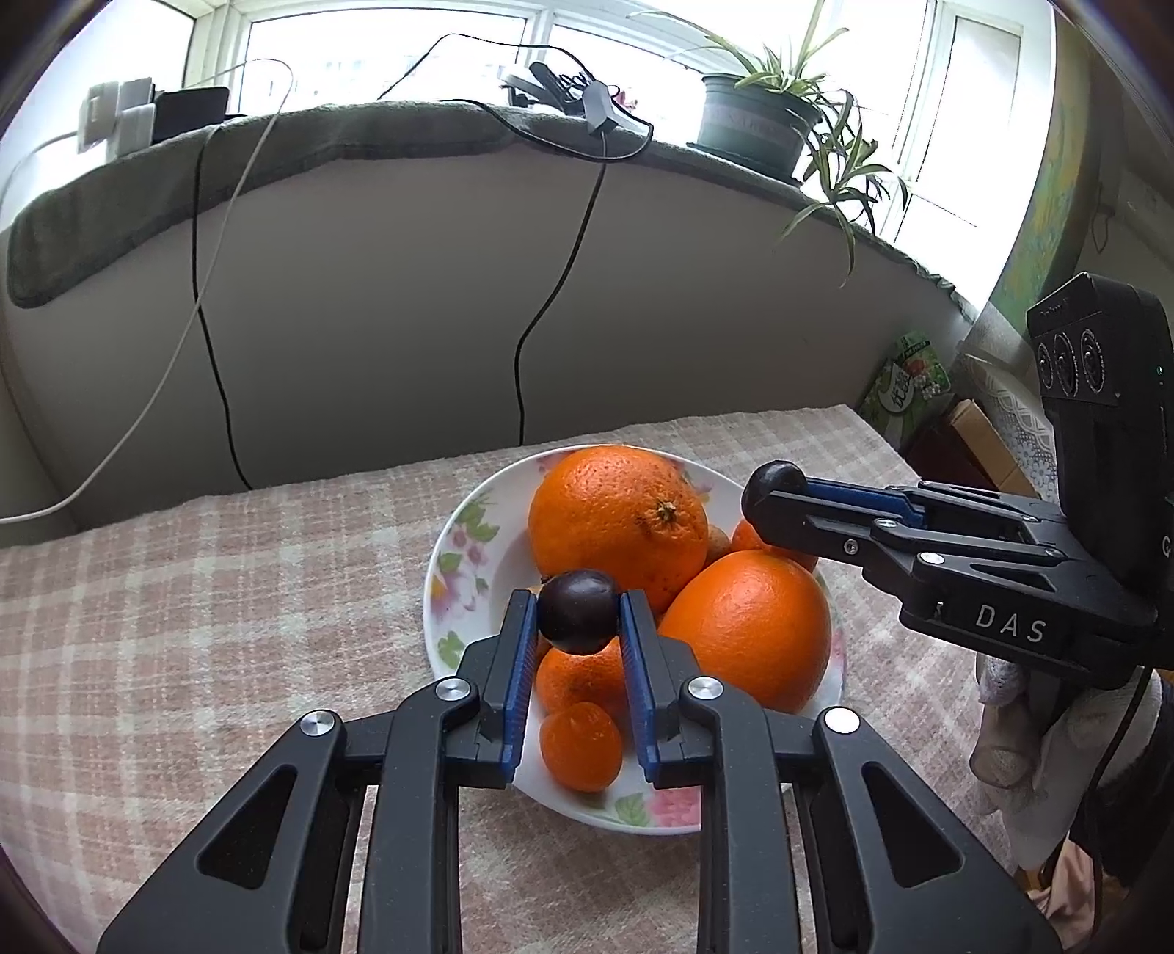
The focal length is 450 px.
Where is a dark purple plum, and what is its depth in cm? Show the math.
Location: (579, 627)
Edge pixels: (576, 654), (579, 569)
Apparent span = sqrt((579 - 576)^2 + (654 - 569)^2) = 85 px
True span ≈ 2.3 cm
Depth = focal length * true span / apparent span = 450 * 2.3 / 85 = 12.2 cm
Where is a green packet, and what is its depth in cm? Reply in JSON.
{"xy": [906, 382], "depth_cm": 64.1}
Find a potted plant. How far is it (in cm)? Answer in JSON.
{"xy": [763, 124], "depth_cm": 34.4}
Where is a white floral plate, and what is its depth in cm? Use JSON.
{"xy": [456, 543], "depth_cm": 17.3}
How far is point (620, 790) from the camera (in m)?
0.121
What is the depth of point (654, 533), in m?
0.159
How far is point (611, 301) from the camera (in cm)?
37.3
